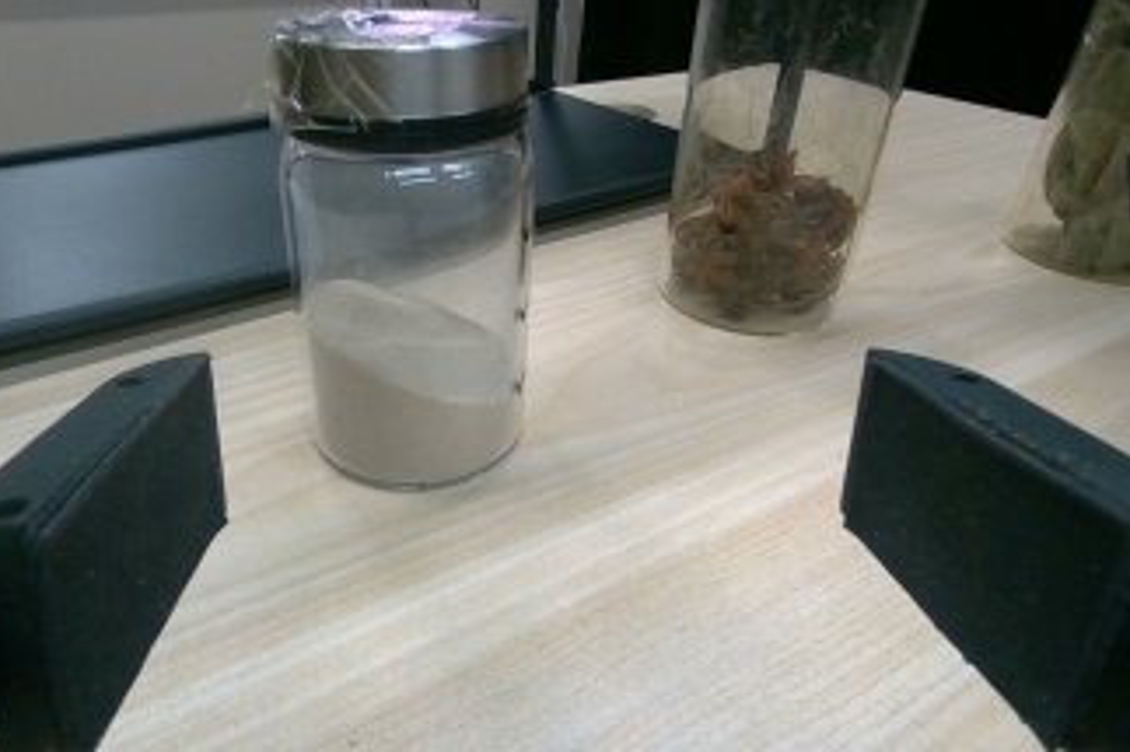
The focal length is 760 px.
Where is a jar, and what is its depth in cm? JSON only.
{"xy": [404, 82], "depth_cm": 14.1}
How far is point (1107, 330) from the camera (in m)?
0.269
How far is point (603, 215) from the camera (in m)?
0.356
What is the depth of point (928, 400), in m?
0.081
